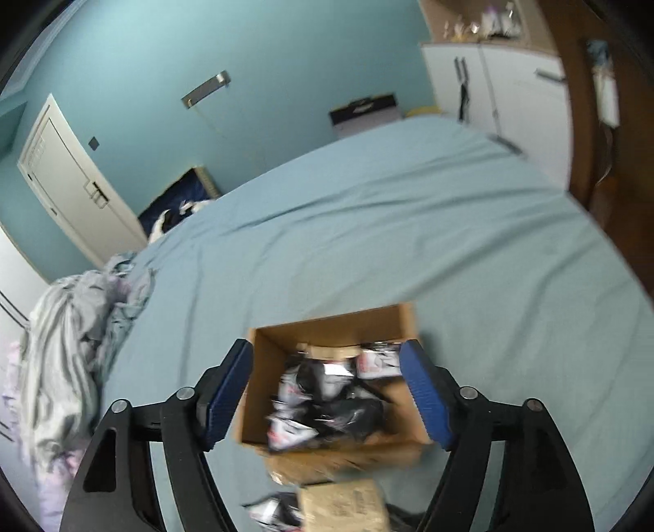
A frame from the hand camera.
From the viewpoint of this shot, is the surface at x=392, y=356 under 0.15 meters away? no
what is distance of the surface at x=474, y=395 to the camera Its depth is about 6.8 centimeters.
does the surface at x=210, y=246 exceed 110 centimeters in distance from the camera no
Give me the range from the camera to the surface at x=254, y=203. I'd estimate 61.7 centimeters.
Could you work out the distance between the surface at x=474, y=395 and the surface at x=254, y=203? Just about 64.1 centimeters.
